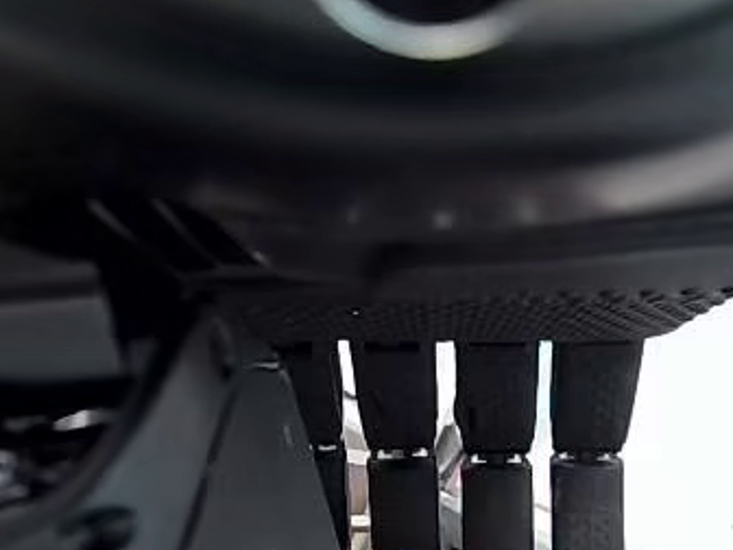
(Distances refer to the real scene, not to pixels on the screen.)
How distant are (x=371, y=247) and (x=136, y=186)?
0.020m

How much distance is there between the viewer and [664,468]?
436mm

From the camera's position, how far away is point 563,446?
118 millimetres

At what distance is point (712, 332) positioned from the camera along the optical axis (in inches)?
17.06

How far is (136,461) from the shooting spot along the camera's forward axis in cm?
5.2

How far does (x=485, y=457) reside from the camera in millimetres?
124

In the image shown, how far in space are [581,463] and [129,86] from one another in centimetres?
9.7

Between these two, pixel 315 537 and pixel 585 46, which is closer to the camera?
pixel 585 46

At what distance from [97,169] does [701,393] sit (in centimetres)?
46.0

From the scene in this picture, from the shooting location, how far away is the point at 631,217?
60 mm

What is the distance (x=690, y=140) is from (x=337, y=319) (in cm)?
4.3

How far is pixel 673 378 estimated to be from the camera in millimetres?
444

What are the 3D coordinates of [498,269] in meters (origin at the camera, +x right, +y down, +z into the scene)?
(0.013, -0.001, 0.066)

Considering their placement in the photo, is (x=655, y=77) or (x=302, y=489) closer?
(x=655, y=77)

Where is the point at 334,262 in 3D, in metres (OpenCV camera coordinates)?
(-0.003, -0.001, 0.066)

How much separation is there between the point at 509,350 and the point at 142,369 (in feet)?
0.244

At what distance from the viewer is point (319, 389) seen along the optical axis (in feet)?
0.404

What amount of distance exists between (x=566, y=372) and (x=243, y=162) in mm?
77

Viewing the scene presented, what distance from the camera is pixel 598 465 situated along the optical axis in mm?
116

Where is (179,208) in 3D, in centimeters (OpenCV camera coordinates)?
(-1.5, -0.5, 6.1)
